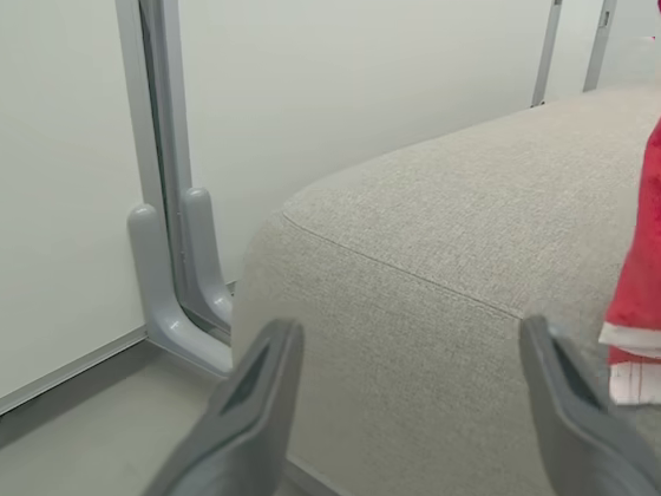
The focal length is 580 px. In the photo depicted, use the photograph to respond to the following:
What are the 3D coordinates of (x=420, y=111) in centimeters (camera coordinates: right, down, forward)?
(17.7, -26.4, 112.5)

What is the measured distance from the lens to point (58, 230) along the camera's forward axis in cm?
67.6

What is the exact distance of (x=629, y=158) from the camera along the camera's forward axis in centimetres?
54.1

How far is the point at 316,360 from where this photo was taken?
1.513 feet

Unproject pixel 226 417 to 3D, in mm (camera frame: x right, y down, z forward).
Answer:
(-15, 24, 85)

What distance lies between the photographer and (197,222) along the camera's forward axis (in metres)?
0.810

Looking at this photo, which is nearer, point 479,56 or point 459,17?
point 459,17

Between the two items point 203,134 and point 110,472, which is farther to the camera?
point 203,134

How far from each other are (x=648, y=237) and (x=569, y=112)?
1.797 feet

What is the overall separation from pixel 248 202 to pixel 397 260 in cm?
49.2

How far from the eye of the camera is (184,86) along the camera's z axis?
2.422 feet

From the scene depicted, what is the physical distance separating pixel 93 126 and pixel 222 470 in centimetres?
65.7

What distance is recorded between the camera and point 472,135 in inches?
25.83

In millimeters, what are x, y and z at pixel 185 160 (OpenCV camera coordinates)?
(-177, -109, 774)

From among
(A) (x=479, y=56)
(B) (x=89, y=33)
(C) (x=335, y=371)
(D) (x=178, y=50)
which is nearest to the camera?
(C) (x=335, y=371)

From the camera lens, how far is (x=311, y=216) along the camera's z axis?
0.492 meters

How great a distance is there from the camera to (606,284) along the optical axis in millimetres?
355

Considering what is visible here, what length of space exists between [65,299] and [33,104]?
217 millimetres

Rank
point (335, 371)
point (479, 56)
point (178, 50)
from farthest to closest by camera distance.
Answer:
point (479, 56) → point (178, 50) → point (335, 371)

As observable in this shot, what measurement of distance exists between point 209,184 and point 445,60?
1.875 ft

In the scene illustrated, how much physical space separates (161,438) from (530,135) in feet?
1.874

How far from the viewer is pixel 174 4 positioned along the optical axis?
69.3cm

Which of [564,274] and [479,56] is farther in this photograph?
[479,56]
